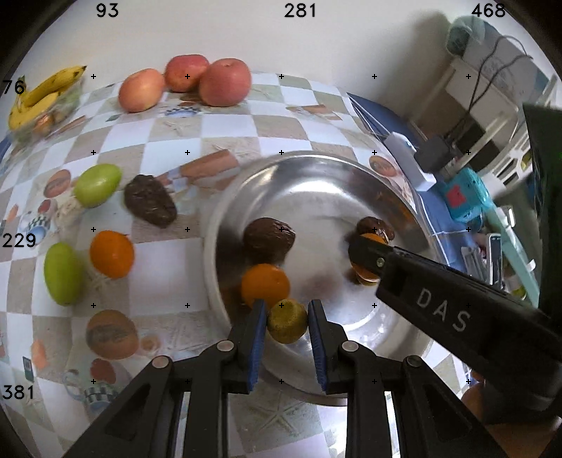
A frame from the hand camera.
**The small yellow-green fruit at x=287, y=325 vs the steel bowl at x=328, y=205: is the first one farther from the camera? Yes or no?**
no

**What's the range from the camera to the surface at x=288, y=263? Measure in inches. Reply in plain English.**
As far as I can tell, the surface at x=288, y=263 is 7.3 in from the camera.

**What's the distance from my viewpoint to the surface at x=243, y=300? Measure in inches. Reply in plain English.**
The estimated depth of the surface at x=243, y=300 from the camera is 5.9 in.

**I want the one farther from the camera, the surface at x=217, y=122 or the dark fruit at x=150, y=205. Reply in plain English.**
As for the surface at x=217, y=122 and the dark fruit at x=150, y=205, the farther away is the surface at x=217, y=122.

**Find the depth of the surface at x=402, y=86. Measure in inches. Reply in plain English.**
From where the picture was taken, the surface at x=402, y=86 is about 15.2 in away.

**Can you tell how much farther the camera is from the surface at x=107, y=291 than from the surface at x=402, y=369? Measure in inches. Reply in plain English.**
The surface at x=107, y=291 sits deeper in the scene than the surface at x=402, y=369, by 2.6 in.

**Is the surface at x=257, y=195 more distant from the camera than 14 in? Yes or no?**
no

